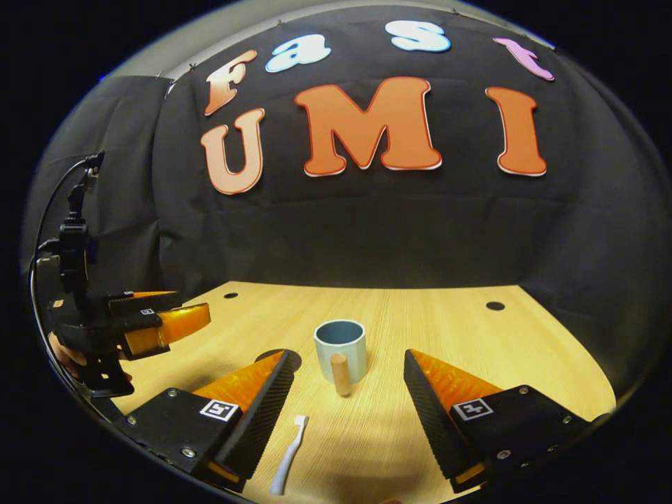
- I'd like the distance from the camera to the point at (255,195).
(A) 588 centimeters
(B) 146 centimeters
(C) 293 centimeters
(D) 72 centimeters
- (D) 72 centimeters
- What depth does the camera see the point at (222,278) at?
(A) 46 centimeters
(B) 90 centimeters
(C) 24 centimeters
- (B) 90 centimeters
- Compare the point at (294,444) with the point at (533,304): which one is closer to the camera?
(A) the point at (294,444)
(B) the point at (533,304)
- (A) the point at (294,444)
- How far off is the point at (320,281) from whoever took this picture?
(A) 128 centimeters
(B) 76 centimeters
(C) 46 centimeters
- (B) 76 centimeters
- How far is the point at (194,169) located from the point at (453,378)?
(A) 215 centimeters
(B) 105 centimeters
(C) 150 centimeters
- (B) 105 centimeters
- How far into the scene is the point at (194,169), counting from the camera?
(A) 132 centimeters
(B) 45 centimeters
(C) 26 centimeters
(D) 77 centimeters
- (D) 77 centimeters
